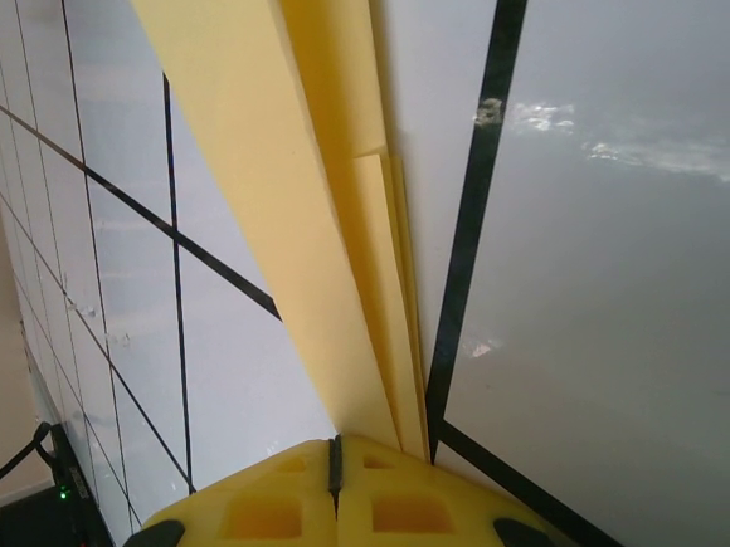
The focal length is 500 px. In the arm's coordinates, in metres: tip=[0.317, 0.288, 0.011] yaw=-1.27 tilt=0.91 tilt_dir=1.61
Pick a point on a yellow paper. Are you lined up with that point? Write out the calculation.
Yellow paper: pixel (217, 28)
Going straight down, the gripper lands at: (358, 457)
Gap right in the image ~ -0.022 m
Gap up in the image ~ 0.079 m
Image right, in the arm's axes = (cos(yaw), sin(yaw)) = (cos(-1.27), sin(-1.27)) = (0.296, -0.955)
Image up, in the arm's axes = (-sin(yaw), cos(yaw)) = (0.955, 0.296)
Move = gap right * image right + gap up * image up = -0.022 * (0.296, -0.955) + 0.079 * (0.955, 0.296) = (0.069, 0.044) m
Goal = tip + move = (0.317, 0.288) + (0.069, 0.044) = (0.386, 0.332) m
Distance to move = sqrt(0.069**2 + 0.044**2) = 0.082 m
Lined up (within 0.02 m)? 0.082 >= 0.02, so no
